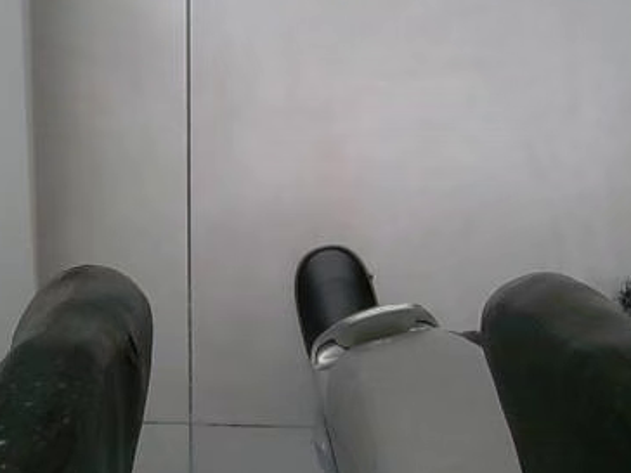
**For this image, is the surface at <253, 300> less than 0.26 meters away from the camera? Write 1 for yes and 0 for no.**
0

**Please tell me whether the surface at <80, 451> or the surface at <47, 104> is farther from the camera.**
surface at <47, 104>

**Between the surface at <193, 191> and the surface at <335, 382>, what's closest to the camera?**
surface at <335, 382>

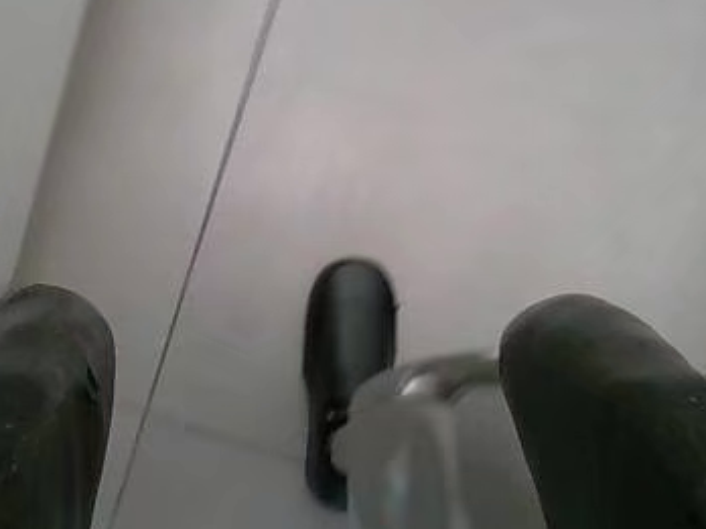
**For this image, is the surface at <489, 244> less than 2 meters away from the camera? Write 1 for yes and 0 for no.**
1

**Please tell me whether the surface at <57, 167> or the surface at <386, 444> is farther from the camera.**
surface at <57, 167>

